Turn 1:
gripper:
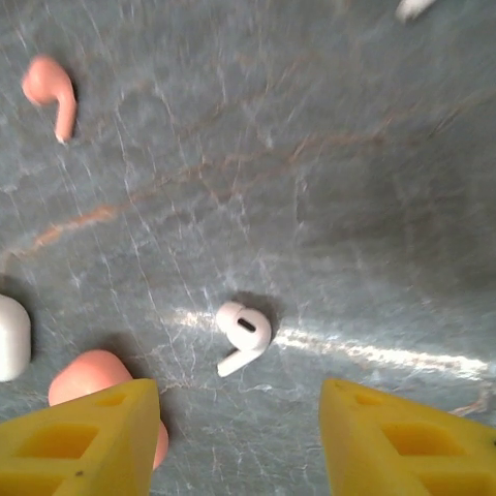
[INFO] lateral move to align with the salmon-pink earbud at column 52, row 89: 7 centimetres left
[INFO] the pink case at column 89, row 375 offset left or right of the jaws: 6 centimetres left
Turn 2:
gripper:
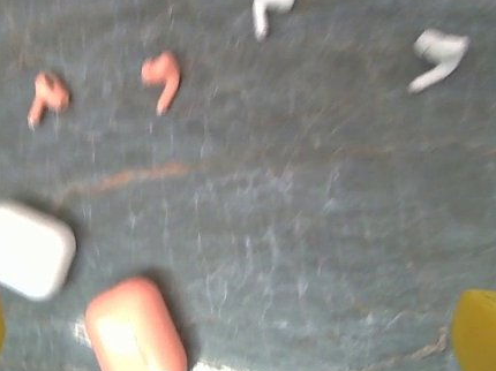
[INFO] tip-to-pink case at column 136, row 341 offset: 4 centimetres left, 12 centimetres down, 9 centimetres forward
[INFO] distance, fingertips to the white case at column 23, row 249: 20 centimetres
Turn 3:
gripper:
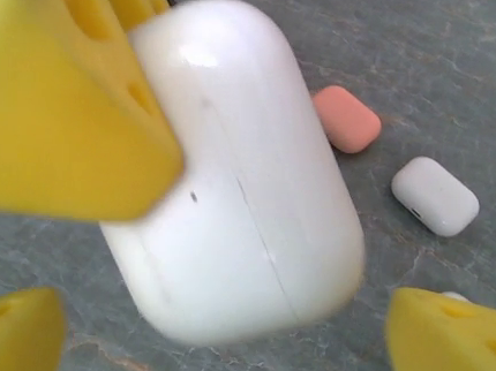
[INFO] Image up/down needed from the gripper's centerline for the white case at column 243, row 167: Up
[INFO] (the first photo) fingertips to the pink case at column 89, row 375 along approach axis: 6 centimetres
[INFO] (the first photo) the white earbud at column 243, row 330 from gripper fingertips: 5 centimetres
